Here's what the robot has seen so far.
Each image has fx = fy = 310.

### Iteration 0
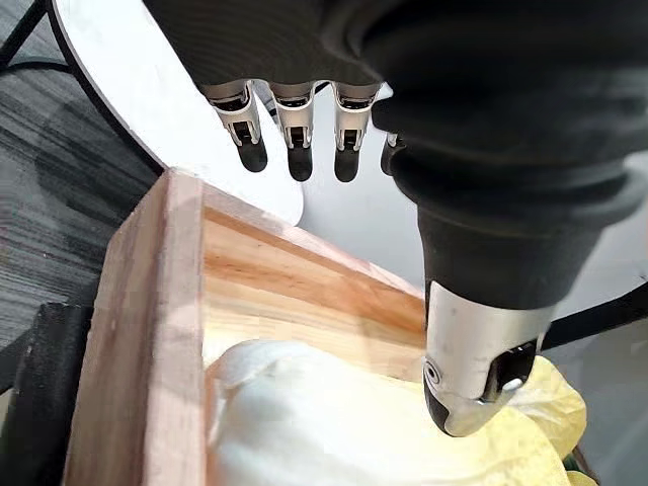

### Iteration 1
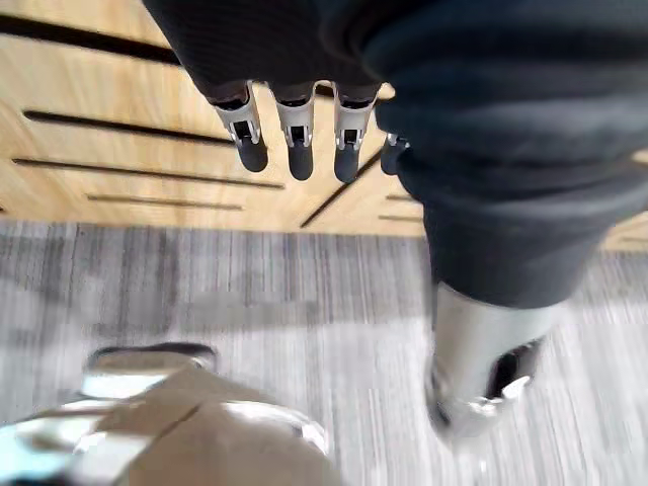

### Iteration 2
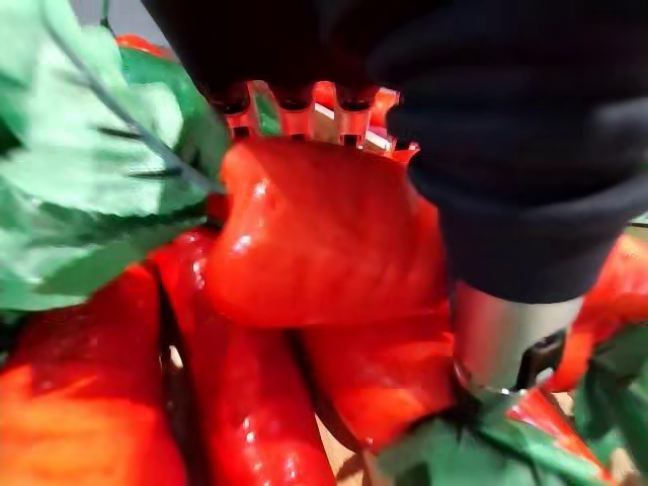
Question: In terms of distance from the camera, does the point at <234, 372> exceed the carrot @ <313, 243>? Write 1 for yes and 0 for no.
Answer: 1

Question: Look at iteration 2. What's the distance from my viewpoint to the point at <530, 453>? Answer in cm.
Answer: About 8.2 centimeters from the camera.

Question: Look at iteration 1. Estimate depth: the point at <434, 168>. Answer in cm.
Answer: 6.5 centimeters, roughly.

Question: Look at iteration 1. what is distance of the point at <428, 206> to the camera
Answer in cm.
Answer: It's 7.3 centimeters away.

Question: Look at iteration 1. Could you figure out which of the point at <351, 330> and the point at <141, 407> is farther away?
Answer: The point at <351, 330> is more distant.

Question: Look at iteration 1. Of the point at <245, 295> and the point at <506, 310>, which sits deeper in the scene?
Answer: I'd go with the point at <245, 295>.

